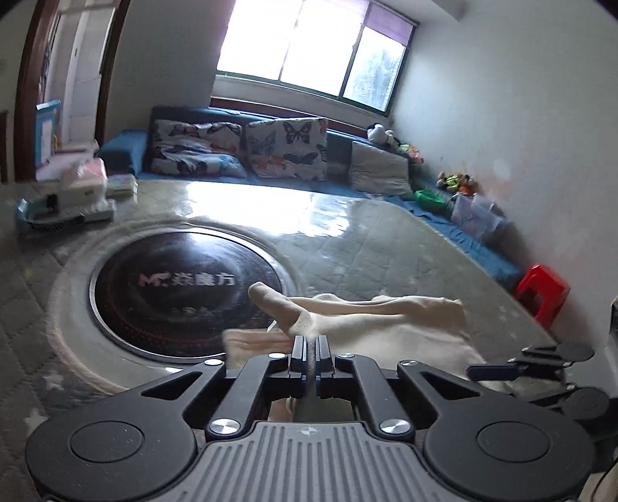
Give the pixel coordinates of the red stool. Answer "skip" if you can't see it.
=> (x=542, y=291)
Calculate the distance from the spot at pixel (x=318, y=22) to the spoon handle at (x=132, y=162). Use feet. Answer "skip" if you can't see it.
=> skip
checking depth order, the spot at pixel (x=399, y=114) or the spot at pixel (x=517, y=98) nearer the camera?
=> The spot at pixel (x=517, y=98).
Give a pixel on a round black induction plate, and its distance along the optical axis in feet. Answer "skip" if you can't see it.
=> (x=187, y=287), 1.0 ft
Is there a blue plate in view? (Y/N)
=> N.
